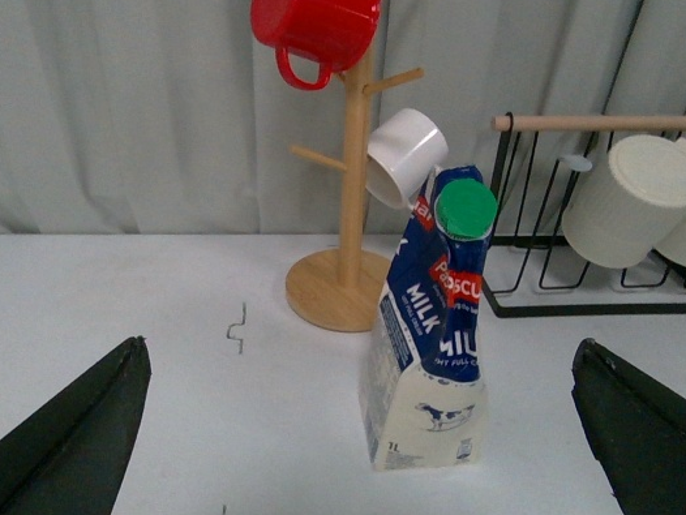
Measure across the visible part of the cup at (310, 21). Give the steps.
Physical size: about 8.6 cm
Edges: (252, 3), (369, 41)
Size in the image = sqrt((369 - 252)^2 + (41 - 3)^2) = 123 px
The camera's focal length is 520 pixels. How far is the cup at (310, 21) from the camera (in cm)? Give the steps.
Depth = focal length * physical size / size in the image = 520 * 8.6 / 123 = 36.4 cm
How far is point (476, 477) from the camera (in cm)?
36.3
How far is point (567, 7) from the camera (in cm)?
48.1
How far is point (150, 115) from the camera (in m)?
0.522
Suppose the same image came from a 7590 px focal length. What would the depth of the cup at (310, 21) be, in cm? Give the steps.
Depth = focal length * physical size / size in the image = 7590 * 8.6 / 123 = 530.7 cm
